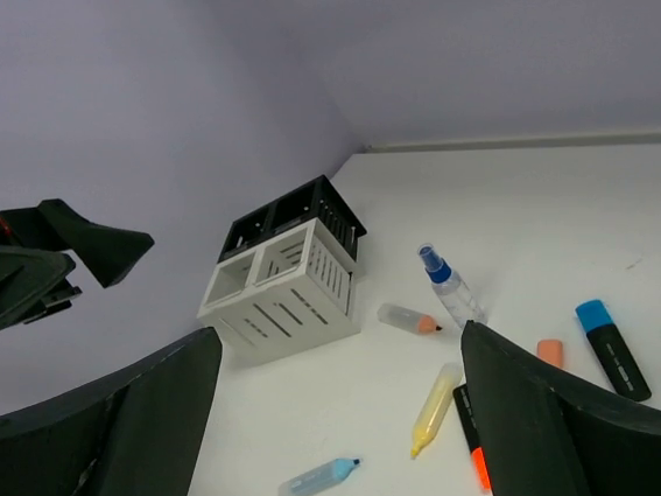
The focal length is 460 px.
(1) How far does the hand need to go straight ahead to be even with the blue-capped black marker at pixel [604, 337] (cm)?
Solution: 13.8 centimeters
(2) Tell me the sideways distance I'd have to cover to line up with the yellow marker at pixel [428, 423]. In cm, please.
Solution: right: 7.7 centimeters
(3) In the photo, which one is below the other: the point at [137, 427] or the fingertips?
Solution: the point at [137, 427]
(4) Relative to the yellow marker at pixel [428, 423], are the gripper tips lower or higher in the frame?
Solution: higher
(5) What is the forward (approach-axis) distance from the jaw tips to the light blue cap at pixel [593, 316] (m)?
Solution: 0.164 meters
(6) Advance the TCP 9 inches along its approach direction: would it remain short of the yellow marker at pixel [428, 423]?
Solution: nope
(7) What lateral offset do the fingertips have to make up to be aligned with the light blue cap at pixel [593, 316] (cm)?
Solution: right: 22.9 centimeters
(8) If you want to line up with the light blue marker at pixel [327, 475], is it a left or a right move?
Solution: left
